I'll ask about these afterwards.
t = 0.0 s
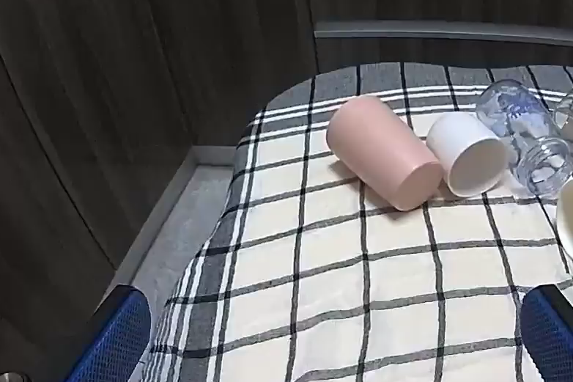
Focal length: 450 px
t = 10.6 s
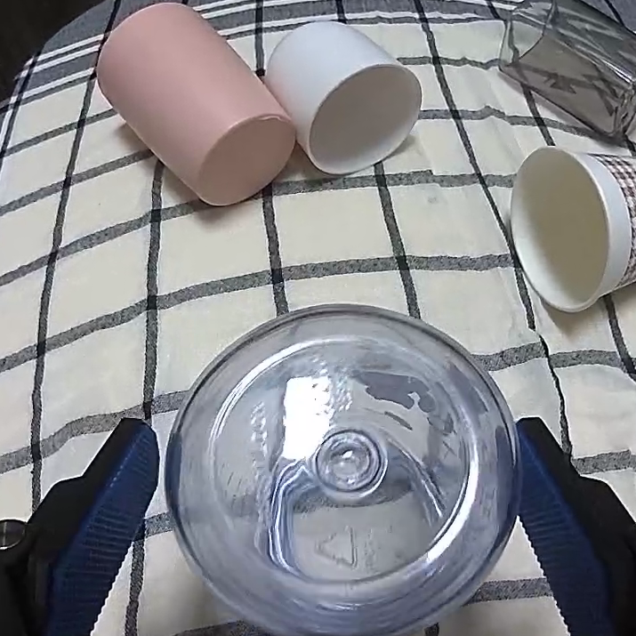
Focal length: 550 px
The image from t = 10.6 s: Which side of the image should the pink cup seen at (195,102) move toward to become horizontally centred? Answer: Right.
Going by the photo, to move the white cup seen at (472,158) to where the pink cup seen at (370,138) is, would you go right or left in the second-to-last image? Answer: Left.
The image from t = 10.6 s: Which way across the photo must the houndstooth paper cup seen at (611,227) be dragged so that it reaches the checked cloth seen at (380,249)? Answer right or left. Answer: Left.
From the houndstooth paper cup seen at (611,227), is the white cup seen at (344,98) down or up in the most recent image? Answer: Up.
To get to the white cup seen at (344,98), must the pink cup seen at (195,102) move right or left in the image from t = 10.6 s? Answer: Right.
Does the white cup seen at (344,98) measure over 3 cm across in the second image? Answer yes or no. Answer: Yes.
